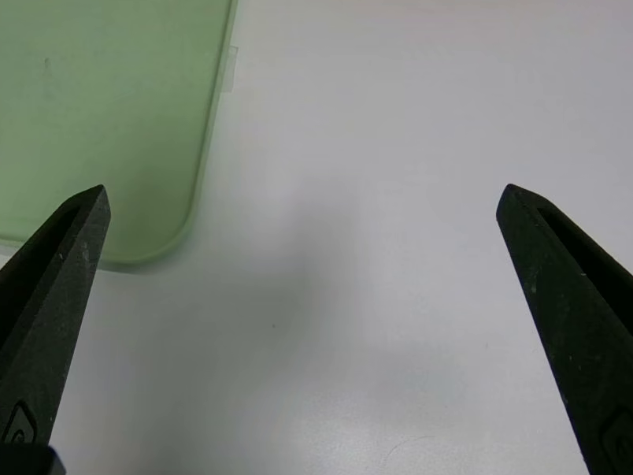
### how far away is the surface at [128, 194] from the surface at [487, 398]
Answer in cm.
About 20.9 centimeters.

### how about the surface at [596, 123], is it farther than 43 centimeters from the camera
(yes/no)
No.

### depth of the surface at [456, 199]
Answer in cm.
About 28.4 centimeters.

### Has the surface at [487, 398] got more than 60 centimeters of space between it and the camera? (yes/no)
No.

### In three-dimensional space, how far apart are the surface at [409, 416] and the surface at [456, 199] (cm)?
About 11.5 centimeters.

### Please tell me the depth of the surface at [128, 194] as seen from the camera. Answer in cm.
About 26.7 centimeters.

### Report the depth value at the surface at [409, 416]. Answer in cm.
About 25.3 centimeters.

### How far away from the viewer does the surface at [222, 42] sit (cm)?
About 29.6 centimeters.

